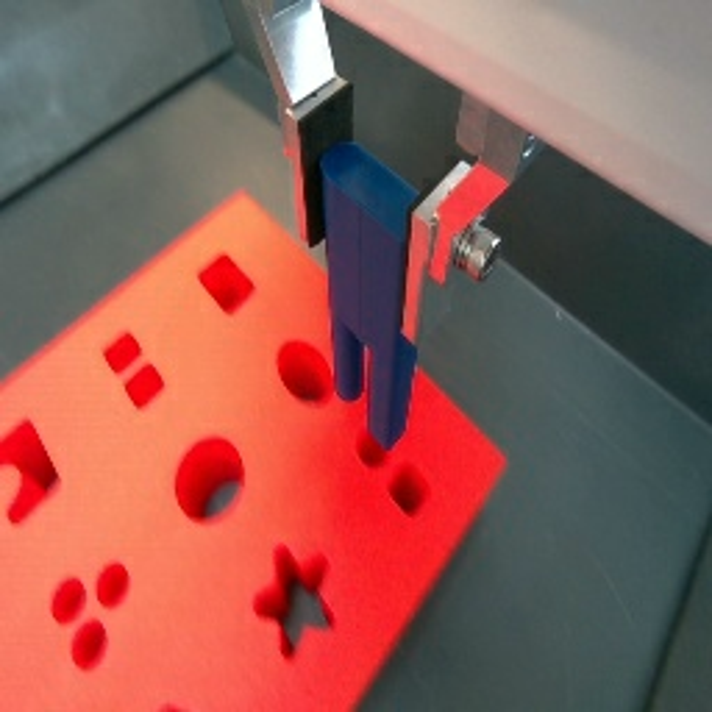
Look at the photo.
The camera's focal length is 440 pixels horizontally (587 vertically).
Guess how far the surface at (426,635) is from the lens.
About 24.4 cm from the camera.
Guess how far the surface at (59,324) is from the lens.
About 33.3 cm from the camera.
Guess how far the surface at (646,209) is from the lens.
About 26.7 cm from the camera.
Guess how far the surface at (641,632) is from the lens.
About 24.6 cm from the camera.
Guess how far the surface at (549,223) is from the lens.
About 31.8 cm from the camera.
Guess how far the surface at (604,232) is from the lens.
About 29.1 cm from the camera.
